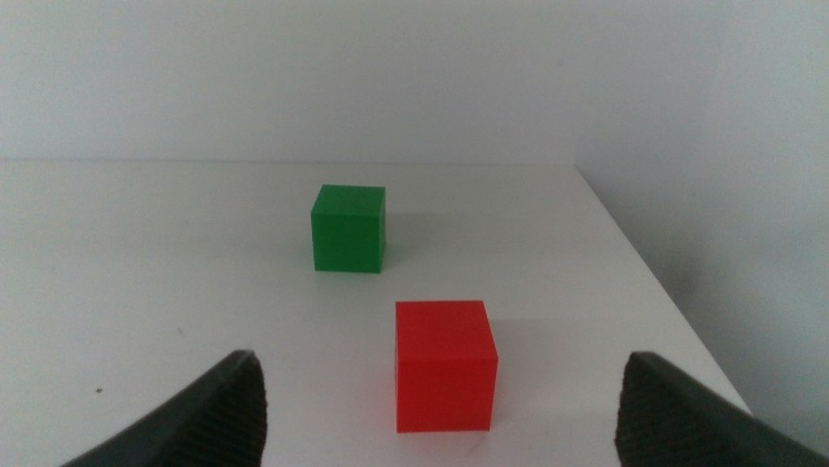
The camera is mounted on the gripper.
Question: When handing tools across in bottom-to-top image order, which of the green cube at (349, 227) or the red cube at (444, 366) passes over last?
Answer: The green cube

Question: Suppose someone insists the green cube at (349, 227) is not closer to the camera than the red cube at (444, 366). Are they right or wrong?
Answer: Right

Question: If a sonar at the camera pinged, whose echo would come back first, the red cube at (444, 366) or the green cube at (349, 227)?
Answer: The red cube

